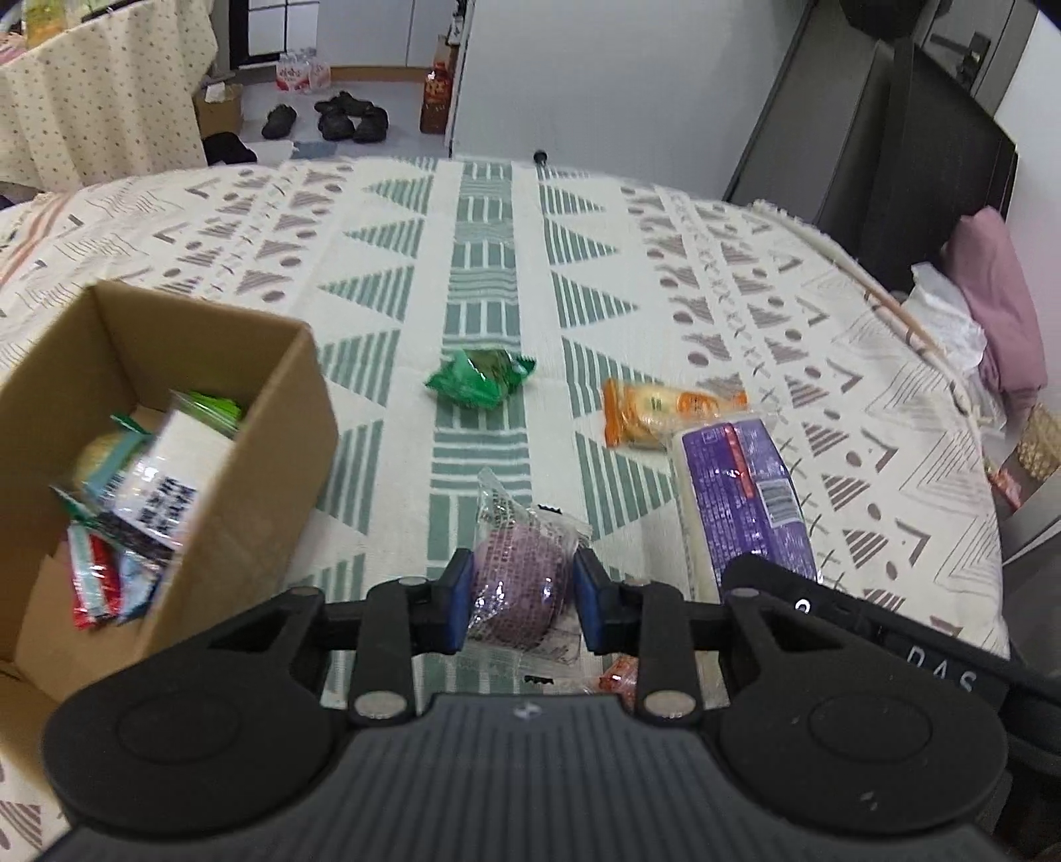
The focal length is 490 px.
checking depth order, the small red wrapper or the patterned tablecloth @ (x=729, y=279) nearer the camera?
Answer: The small red wrapper
Planning a pinch grasp on the green packet: how wide is it?
Answer: Roughly 3.6 cm
Depth check: which is nearer the camera, the cardboard box or the green packet?
Answer: The cardboard box
Could you work out the distance between the orange cracker pack @ (x=663, y=412) and the patterned tablecloth?
Answer: Roughly 23.0 cm
What's the span of the green packet along its longest direction?
Answer: Roughly 5.5 cm
Estimate the distance between the camera and the orange cracker pack.
Answer: Roughly 29.1 cm
